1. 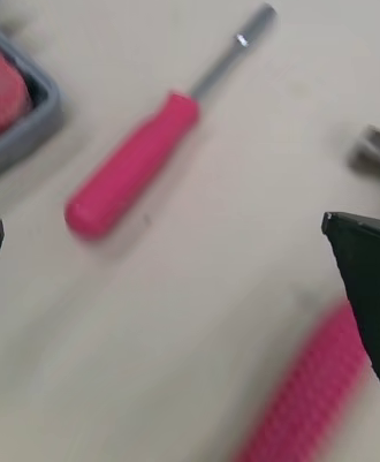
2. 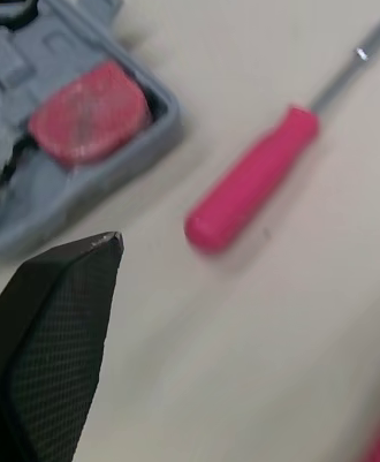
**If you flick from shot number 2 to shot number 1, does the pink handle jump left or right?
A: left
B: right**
A

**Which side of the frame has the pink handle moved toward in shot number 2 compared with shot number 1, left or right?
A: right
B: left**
A

